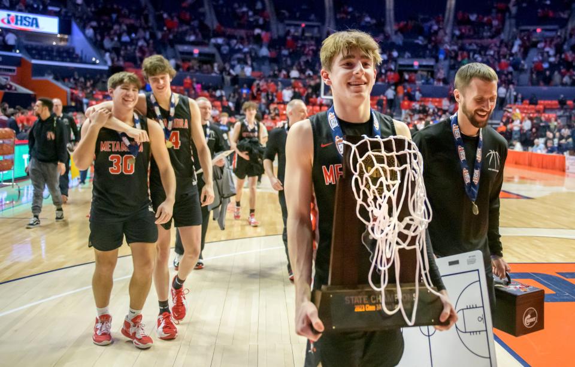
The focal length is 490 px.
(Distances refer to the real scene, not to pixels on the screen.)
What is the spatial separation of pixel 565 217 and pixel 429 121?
8103 mm

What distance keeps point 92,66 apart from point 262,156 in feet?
66.0

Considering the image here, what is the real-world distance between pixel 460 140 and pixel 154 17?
100ft

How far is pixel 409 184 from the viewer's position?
1.62 m

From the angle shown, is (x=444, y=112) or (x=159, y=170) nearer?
(x=159, y=170)

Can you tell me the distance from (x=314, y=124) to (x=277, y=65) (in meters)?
27.1

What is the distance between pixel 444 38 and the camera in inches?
1206

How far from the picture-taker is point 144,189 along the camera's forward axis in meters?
3.49

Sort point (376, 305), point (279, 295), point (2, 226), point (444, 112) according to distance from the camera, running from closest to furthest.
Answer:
1. point (376, 305)
2. point (279, 295)
3. point (2, 226)
4. point (444, 112)

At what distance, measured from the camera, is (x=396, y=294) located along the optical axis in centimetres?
153

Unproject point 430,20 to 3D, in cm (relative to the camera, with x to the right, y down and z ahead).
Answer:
(931, -1066, 3212)

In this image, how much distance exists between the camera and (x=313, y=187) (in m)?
1.85

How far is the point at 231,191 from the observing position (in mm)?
6242

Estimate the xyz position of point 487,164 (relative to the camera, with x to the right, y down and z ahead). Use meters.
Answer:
(1.09, -0.10, 2.68)

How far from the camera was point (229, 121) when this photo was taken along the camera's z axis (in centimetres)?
1947

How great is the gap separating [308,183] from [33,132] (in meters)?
7.19

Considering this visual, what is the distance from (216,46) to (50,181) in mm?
22298

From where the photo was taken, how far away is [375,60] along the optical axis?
185cm

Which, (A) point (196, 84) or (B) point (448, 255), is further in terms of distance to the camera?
(A) point (196, 84)

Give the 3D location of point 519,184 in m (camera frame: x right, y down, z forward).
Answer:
(6.26, 0.03, 13.30)

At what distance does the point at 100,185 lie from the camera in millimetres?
3400

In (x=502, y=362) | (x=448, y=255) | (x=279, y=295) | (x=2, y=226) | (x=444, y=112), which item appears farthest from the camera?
(x=444, y=112)

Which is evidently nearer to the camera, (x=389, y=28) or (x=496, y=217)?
(x=496, y=217)
